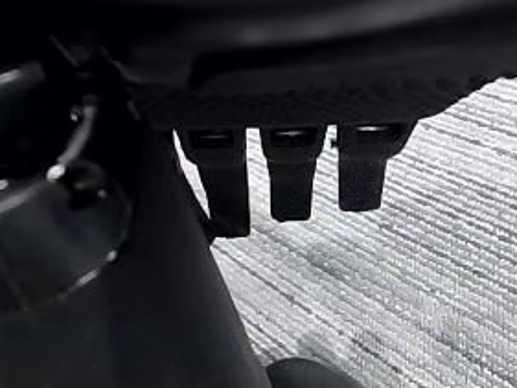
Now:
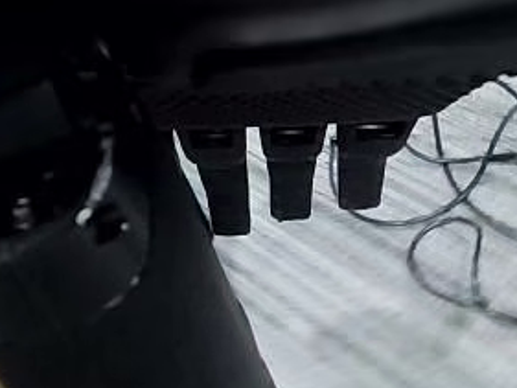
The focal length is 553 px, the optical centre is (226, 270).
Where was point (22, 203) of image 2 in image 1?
on the gripper
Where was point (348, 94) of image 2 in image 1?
on the gripper
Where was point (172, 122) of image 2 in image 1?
on the gripper
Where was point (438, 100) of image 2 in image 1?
on the gripper
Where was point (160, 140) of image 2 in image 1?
on the gripper
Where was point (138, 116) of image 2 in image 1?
on the gripper
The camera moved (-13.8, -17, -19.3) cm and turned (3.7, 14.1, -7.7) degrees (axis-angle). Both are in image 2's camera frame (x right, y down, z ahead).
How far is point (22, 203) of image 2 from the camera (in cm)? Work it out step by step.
Same point in image 1: it moves with the camera, so can't triangulate
Depth ~ 5.6 cm
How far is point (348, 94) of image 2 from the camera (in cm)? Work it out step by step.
Same point in image 1: it moves with the camera, so can't triangulate
Depth ~ 6.5 cm
